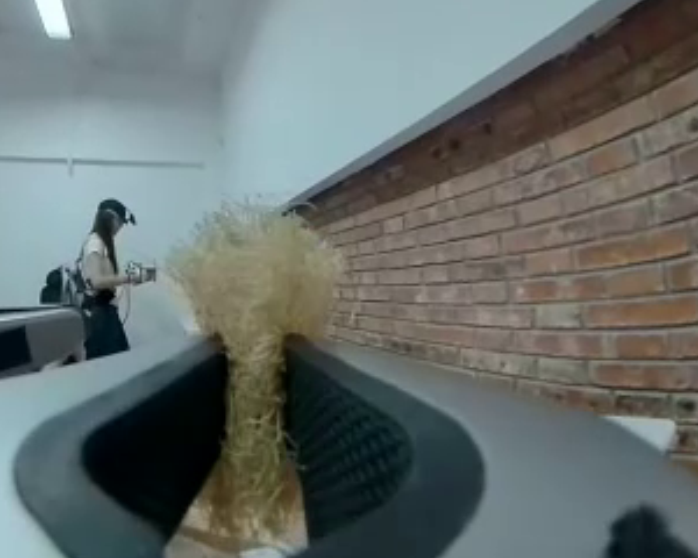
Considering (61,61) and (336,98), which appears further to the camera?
(61,61)

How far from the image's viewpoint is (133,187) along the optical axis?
2.649 meters

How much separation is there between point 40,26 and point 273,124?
265.2cm

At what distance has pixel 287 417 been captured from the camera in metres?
0.107

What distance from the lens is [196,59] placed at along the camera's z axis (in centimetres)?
263.2

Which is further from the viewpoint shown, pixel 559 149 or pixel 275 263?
pixel 559 149

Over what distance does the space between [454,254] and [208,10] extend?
2.608 m

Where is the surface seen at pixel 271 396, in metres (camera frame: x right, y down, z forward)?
(-0.021, 0.035, 0.105)

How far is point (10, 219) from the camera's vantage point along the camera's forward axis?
2087 mm

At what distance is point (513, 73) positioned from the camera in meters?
0.678

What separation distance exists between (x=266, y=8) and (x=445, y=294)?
6.516ft

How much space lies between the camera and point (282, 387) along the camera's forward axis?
0.106 metres

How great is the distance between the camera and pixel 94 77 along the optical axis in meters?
2.328

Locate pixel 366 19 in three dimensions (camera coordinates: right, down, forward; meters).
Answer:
(0.103, -0.838, 0.971)

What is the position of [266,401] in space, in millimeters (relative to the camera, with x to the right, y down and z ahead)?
(-23, 37, 105)

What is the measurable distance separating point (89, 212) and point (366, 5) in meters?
2.792

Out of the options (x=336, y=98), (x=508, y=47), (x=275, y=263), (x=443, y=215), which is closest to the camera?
(x=275, y=263)

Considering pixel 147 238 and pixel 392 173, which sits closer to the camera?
pixel 392 173

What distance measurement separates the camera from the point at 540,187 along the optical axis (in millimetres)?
780

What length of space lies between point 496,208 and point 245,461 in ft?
3.000

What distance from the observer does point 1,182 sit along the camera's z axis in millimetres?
2006

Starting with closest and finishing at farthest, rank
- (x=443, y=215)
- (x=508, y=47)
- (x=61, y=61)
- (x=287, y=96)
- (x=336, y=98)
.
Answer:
(x=508, y=47) < (x=443, y=215) < (x=336, y=98) < (x=287, y=96) < (x=61, y=61)

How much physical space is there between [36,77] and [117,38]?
0.938 m
